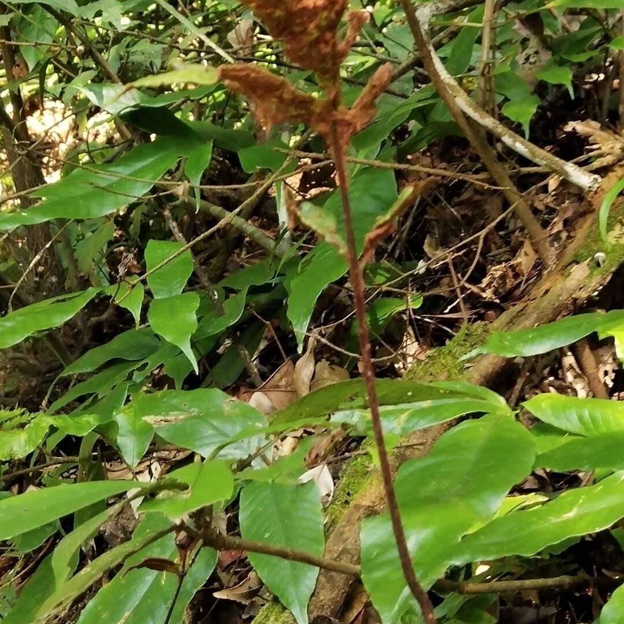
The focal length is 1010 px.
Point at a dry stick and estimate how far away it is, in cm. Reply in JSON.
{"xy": [443, 86], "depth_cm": 99.3}
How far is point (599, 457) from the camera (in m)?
0.620
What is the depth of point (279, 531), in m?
0.698
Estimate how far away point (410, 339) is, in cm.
117.6
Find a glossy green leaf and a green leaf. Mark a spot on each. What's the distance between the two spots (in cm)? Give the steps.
Glossy green leaf: at (441, 506), depth ≈ 58.2 cm
Green leaf: at (578, 510), depth ≈ 58.9 cm
Gap across the image ≈ 8.0 cm
Depth gap = 58.9 - 58.2 = 0.7 cm
Distance = √(gap across the image² + depth gap²) = √(8.0² + 0.7²) = 8.0 cm
